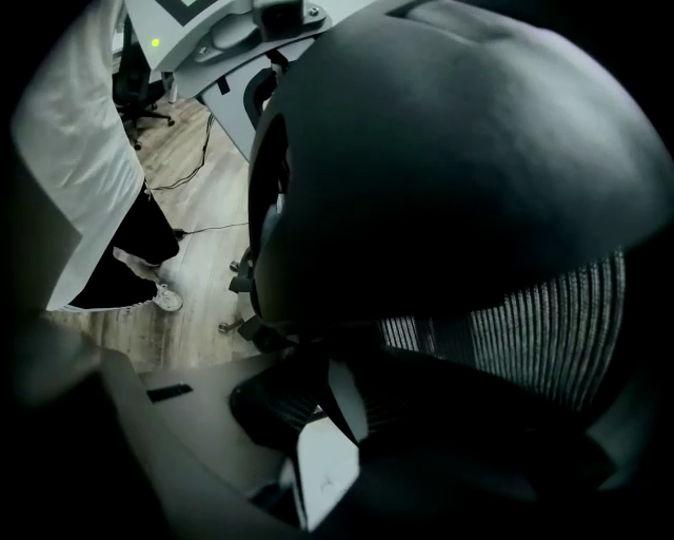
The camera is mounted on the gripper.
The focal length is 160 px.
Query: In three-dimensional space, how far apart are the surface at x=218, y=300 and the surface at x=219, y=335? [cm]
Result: 20.5 cm
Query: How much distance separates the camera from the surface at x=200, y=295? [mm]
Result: 724 mm
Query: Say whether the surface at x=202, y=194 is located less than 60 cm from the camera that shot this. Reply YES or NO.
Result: NO
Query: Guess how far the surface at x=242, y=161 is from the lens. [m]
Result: 1.104 m
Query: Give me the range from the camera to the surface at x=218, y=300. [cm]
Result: 78.8 cm
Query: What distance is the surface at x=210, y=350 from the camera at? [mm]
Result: 672 mm
